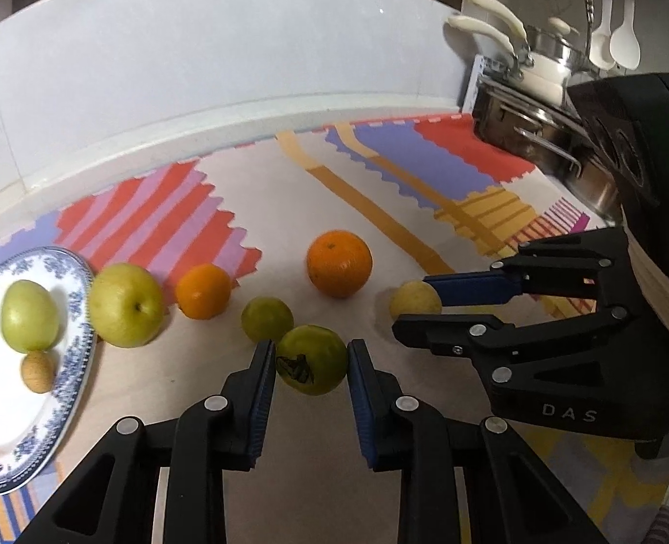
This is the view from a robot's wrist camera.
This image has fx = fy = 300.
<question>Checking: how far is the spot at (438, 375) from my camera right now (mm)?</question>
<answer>162 mm</answer>
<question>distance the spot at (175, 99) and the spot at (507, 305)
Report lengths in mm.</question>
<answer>371 mm</answer>
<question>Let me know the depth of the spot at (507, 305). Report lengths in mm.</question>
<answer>206 mm</answer>
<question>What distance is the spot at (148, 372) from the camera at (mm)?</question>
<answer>138 mm</answer>
